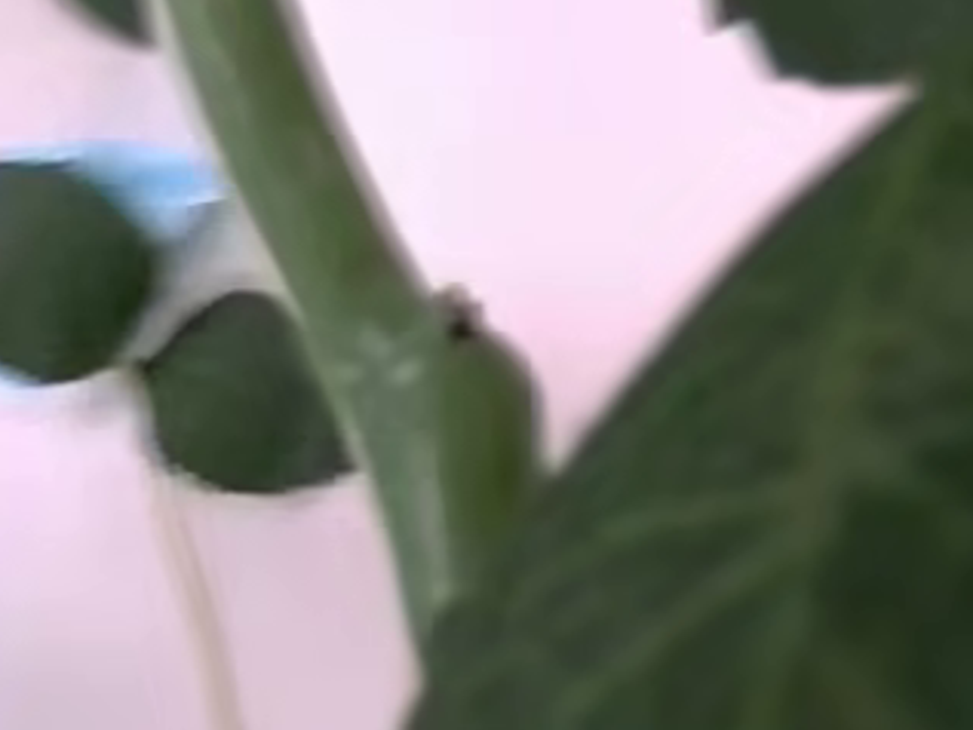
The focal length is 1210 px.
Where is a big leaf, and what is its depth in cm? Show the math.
Location: (35, 271)
Edges: (19, 372), (84, 177)
Size in pixels = sqrt((84 - 19)^2 + (372 - 177)^2) = 206 px
Real size: about 9.1 cm
Depth = focal length * real size / size in pixels = 1210 * 9.1 / 206 = 53.5 cm
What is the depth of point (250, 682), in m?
0.568
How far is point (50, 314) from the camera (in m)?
0.517
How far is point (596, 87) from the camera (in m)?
0.430
